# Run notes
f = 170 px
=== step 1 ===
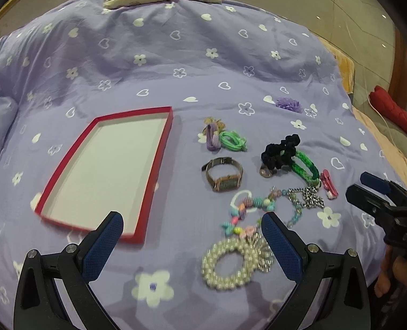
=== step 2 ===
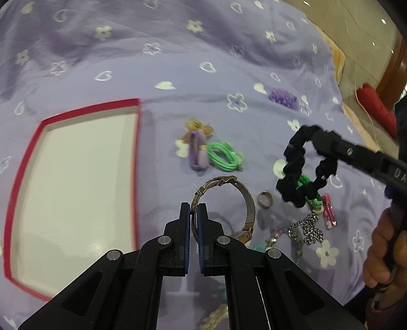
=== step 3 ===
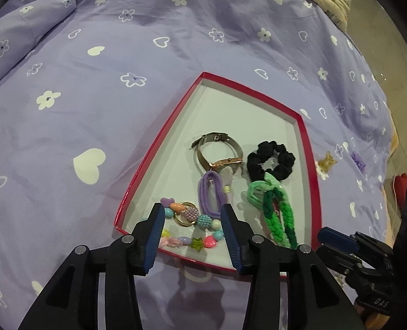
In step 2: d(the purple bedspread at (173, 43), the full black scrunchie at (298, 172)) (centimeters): 41.5
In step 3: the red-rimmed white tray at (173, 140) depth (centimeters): 19.5
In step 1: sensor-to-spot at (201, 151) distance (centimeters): 28.9
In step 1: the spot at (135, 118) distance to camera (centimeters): 35.9
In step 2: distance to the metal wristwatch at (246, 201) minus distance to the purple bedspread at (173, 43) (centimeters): -20.2
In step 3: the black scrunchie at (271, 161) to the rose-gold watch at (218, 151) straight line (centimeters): 7.4
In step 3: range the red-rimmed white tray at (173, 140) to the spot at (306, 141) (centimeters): 22.3
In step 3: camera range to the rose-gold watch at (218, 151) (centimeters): 20.8
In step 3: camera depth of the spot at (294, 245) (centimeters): 14.3
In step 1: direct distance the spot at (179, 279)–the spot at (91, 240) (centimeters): 10.8
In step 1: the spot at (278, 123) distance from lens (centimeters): 36.3
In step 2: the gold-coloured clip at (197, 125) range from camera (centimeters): 22.7
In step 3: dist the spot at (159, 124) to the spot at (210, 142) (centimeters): 6.9
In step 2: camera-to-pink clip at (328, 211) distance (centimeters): 20.3
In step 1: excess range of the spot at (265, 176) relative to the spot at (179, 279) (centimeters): 11.8
